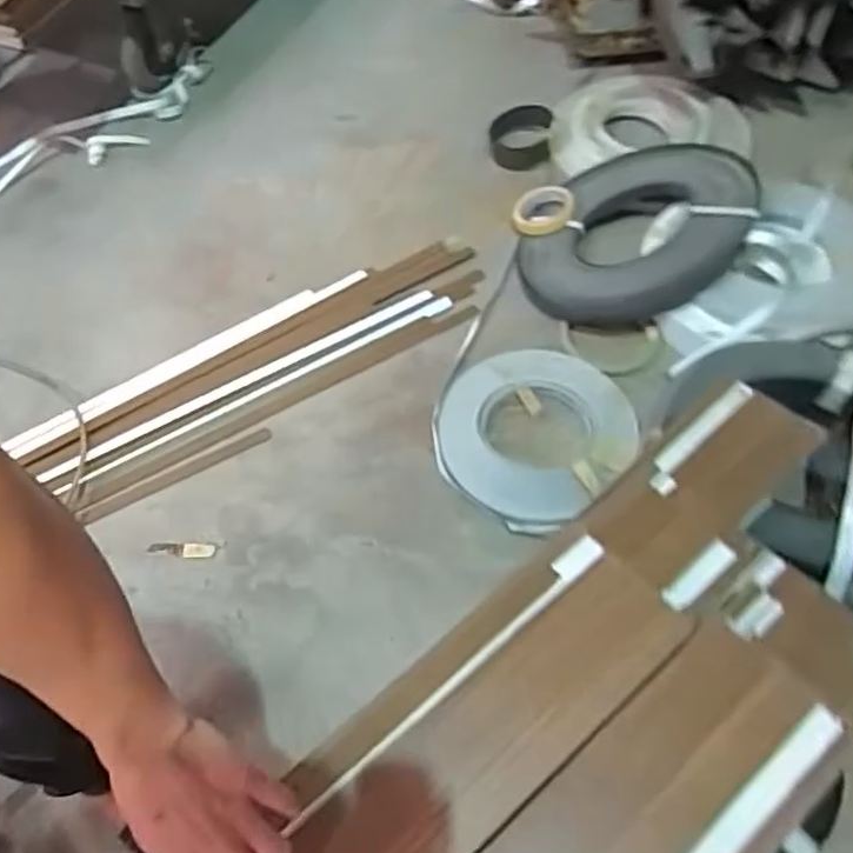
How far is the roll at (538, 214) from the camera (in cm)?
126.8
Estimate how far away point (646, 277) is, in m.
1.16
